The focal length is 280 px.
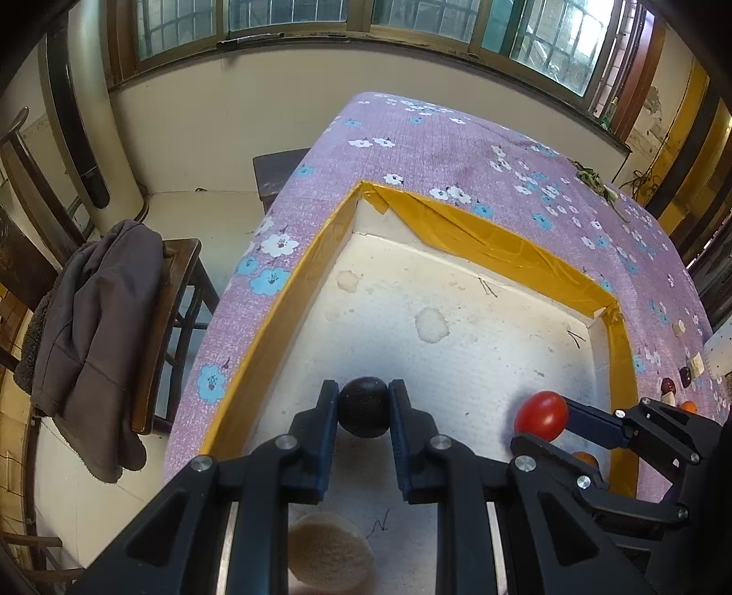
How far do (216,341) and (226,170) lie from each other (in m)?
1.49

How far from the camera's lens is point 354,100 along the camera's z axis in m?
0.39

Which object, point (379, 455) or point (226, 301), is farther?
point (226, 301)

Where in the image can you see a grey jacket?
(92, 330)

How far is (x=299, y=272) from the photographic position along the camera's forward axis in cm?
12.2

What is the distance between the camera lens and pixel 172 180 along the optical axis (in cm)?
126.4

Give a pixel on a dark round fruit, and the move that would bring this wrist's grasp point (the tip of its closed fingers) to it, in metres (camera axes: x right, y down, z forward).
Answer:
[364,408], offset (0.001, 0.002, -0.022)

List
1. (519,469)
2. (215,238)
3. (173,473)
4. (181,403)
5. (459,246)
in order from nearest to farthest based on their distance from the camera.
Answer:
(519,469) < (173,473) < (181,403) < (459,246) < (215,238)

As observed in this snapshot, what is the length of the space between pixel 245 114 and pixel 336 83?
1.458 ft

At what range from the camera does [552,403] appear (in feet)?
0.38

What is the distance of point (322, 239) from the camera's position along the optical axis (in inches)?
5.42

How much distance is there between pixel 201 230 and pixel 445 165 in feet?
4.33

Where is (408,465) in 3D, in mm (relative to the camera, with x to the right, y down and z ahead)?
(13, 43, 72)

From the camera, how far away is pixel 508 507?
5.7 cm

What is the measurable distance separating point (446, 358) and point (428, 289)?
0.156ft

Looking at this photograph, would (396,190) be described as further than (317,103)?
No

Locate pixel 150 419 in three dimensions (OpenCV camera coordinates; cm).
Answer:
(-35.5, 17.6, 35.2)

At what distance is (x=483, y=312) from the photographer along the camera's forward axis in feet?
0.58

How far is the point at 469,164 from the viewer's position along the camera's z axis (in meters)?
0.29

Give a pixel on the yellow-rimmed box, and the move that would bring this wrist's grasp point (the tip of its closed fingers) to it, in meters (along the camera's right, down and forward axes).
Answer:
[284, 293], offset (-0.032, -0.044, -0.017)
